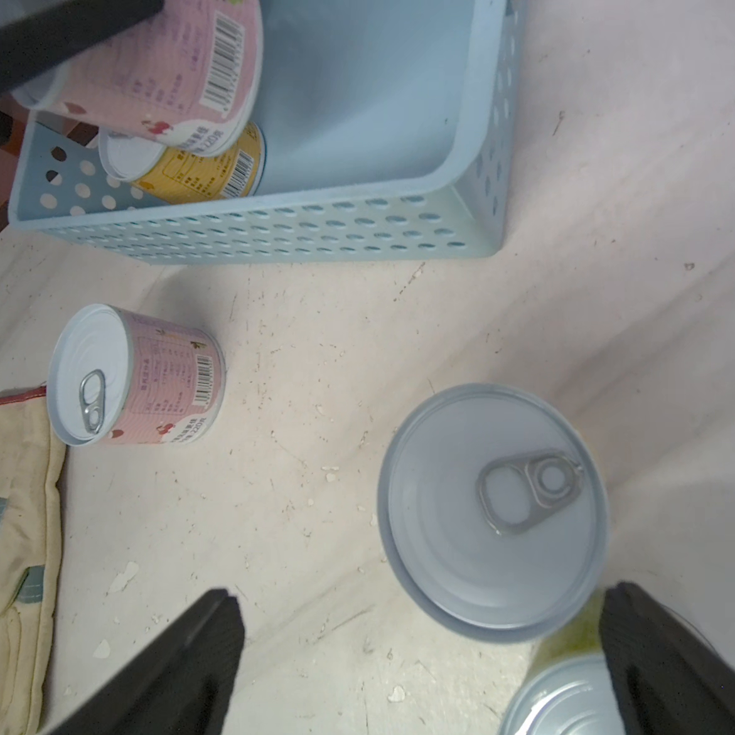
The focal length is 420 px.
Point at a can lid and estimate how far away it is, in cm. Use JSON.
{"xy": [493, 500], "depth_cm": 13.7}
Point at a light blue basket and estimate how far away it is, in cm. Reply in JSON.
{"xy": [383, 113], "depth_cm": 25.2}
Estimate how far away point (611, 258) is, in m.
0.190
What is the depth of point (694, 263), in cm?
17.6
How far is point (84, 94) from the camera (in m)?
0.143
